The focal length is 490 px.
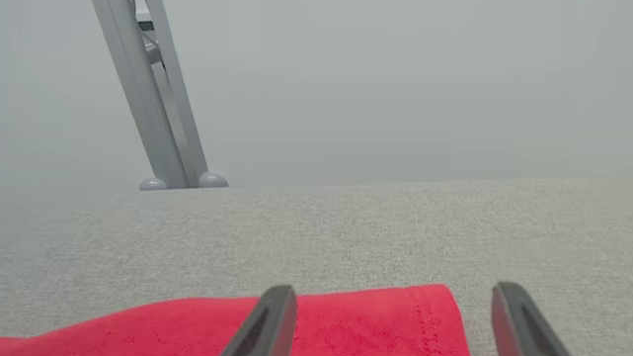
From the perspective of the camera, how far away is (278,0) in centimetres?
58.2

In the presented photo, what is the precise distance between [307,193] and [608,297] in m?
0.214

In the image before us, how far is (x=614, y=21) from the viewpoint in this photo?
0.520 metres

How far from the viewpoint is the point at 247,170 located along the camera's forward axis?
2.226 ft

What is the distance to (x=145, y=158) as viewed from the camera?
68.2 cm

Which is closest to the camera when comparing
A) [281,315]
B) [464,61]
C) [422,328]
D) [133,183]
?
[281,315]

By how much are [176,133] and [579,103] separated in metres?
0.502

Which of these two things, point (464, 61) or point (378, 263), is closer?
point (378, 263)

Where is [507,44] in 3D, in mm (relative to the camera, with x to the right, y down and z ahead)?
(214, -151, 552)

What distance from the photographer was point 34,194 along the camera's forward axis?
724 millimetres

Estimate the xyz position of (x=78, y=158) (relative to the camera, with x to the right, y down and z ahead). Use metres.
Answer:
(-0.307, -0.021, 0.693)

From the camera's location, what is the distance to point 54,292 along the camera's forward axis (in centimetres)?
27.9

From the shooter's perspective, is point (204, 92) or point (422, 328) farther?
point (204, 92)

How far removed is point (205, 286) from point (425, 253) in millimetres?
122

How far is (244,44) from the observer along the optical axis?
1.996 ft

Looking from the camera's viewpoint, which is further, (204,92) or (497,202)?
(204,92)

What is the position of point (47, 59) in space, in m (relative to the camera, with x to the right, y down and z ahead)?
(-0.311, -0.134, 0.642)

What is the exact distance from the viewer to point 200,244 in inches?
12.11

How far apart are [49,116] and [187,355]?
0.584 m

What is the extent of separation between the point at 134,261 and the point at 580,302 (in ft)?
0.819

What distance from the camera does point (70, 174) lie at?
703 mm

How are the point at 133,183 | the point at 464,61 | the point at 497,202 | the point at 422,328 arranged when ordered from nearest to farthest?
the point at 422,328 → the point at 497,202 → the point at 464,61 → the point at 133,183

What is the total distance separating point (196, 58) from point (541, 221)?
46.3 centimetres
